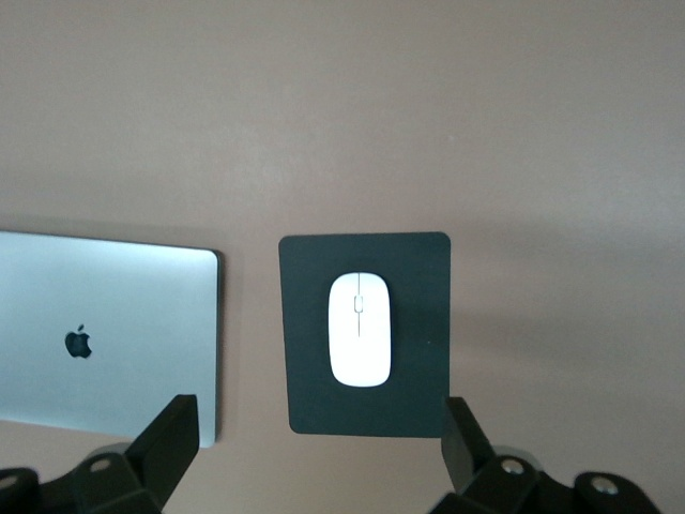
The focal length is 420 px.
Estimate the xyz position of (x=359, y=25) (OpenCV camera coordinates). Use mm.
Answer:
(12, -211, 368)

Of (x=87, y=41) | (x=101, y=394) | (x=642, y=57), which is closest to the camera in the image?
(x=642, y=57)

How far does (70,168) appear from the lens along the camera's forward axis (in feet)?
1.359

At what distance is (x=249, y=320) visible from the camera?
42.0 cm

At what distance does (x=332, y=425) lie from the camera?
428mm

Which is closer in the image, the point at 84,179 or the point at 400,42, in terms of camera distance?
the point at 400,42

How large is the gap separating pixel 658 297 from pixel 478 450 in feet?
1.188

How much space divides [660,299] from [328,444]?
0.350 m

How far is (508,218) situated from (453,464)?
0.290 meters

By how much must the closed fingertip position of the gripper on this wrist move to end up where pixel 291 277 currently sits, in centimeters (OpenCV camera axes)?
(-4.3, -4.6, 24.3)

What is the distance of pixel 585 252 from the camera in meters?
0.377

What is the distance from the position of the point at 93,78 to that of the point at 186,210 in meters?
0.154

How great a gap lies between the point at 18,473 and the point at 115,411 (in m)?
0.397

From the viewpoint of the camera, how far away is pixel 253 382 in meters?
0.430

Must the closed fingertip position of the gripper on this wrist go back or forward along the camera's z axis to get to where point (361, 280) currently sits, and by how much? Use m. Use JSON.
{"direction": "forward", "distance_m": 0.225}

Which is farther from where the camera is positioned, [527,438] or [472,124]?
[527,438]

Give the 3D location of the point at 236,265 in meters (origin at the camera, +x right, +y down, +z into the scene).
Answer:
(-0.109, 0.003, 0.412)

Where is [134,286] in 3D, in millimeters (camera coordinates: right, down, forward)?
(-214, 25, 417)

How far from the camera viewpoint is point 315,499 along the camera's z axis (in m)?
0.443

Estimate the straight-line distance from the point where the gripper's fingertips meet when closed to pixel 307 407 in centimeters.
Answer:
27.9

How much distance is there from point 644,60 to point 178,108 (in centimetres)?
41.8

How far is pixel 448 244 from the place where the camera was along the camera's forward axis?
1.274ft

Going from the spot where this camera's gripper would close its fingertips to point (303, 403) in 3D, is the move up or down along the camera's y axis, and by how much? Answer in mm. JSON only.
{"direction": "down", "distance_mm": 84}

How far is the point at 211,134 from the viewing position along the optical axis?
395mm

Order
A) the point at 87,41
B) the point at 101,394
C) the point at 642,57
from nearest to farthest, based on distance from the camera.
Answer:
the point at 642,57
the point at 87,41
the point at 101,394

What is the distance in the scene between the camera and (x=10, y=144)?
417mm

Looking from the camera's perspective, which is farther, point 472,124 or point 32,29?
point 32,29
